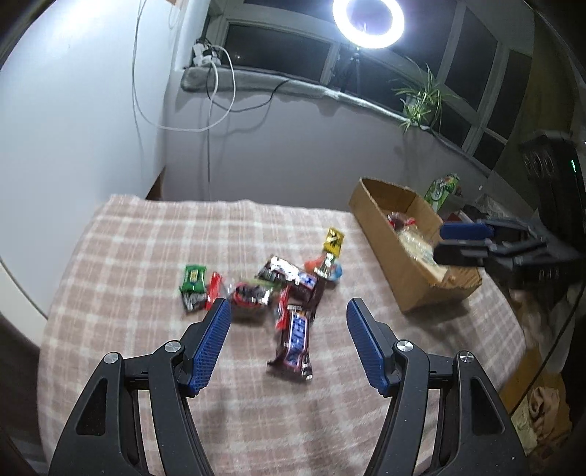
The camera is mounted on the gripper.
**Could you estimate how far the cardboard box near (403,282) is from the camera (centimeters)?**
Close to 26.2 centimeters.

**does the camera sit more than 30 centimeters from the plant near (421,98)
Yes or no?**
Yes

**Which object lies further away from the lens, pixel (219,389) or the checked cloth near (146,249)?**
Looks like the checked cloth near (146,249).

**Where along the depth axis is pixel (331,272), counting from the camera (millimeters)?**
Close to 261 millimeters.

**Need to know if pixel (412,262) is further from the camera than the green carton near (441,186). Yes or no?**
No

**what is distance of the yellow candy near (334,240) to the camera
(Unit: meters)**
It's about 0.322 meters away.

